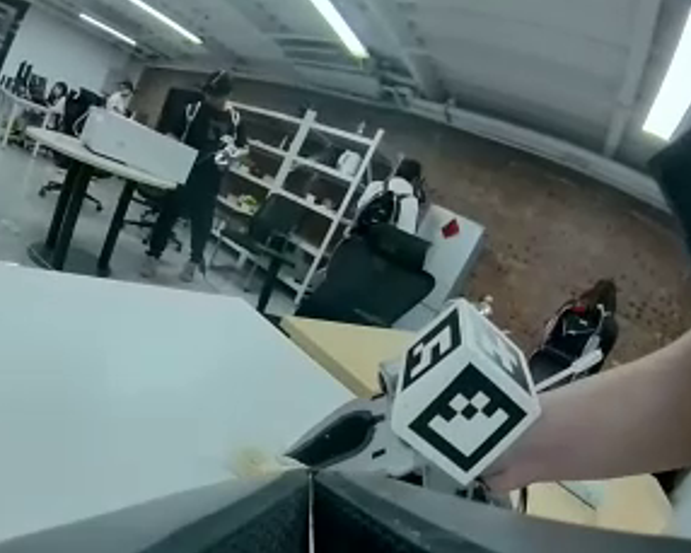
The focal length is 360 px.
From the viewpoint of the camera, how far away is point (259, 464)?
268 mm

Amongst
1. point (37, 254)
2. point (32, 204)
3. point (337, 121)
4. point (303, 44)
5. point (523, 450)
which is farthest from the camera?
point (337, 121)

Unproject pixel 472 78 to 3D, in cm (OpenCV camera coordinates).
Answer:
(125.5, -191.9, 328.6)

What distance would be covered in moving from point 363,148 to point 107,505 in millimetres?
3909

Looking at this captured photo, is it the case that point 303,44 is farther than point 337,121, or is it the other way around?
point 337,121

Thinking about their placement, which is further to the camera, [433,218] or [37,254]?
[433,218]

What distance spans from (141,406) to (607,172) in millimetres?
3772

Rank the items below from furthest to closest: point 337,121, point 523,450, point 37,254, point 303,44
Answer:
point 337,121
point 303,44
point 37,254
point 523,450

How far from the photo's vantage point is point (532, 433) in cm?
21.1

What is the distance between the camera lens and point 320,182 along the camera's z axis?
3.997 m

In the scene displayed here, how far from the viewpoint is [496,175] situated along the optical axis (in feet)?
11.688

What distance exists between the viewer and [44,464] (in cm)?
17.2

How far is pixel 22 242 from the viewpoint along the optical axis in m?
1.899

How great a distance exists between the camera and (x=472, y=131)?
3582 mm

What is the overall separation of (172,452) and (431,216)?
10.523ft

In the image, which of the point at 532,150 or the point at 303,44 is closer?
the point at 532,150

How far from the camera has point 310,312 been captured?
5.545 feet

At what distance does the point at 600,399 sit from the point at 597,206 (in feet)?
12.243

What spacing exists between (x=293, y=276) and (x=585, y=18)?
3316 mm

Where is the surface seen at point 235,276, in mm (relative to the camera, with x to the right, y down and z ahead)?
(-1090, -5, 3519)

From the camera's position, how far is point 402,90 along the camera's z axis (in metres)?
3.771

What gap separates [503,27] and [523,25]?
177 millimetres

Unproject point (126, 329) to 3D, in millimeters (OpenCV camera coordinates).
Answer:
(-252, 61, 374)
